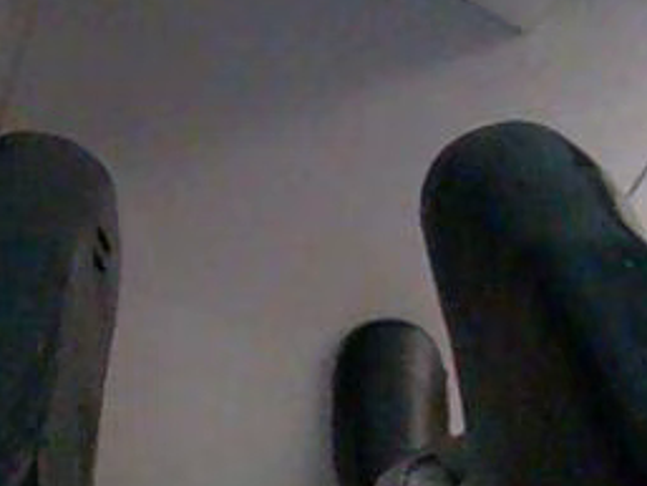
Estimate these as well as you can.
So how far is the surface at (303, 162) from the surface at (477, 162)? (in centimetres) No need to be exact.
My estimate is 54 cm.

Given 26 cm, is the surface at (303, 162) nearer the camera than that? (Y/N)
N

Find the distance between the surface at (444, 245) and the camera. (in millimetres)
105 mm from the camera.

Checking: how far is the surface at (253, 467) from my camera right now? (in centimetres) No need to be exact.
Roughly 65 cm.

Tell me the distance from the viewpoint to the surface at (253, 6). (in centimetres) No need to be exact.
Maybe 64 cm.

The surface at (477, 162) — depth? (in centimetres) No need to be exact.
I'd estimate 10 cm.

